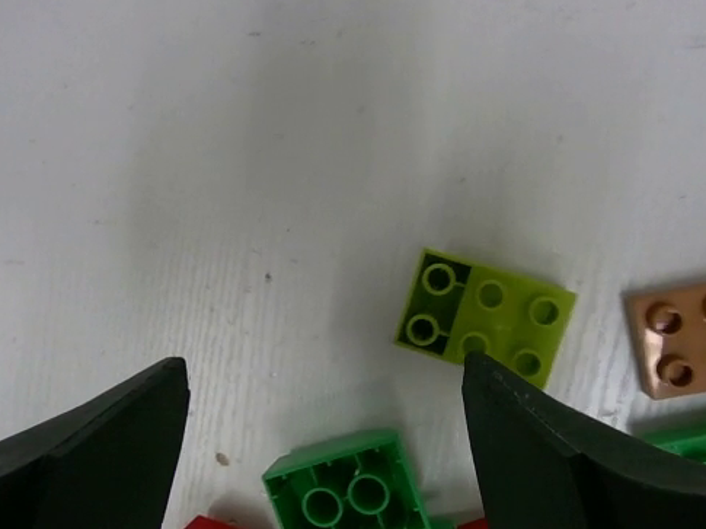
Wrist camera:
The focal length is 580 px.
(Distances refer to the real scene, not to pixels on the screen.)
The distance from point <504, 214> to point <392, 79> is 5.8cm.
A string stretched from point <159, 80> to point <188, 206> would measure 4.7cm.
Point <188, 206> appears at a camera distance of 21.0cm.
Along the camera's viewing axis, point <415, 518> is 17.8cm out.
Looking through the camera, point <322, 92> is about 19.9cm away.
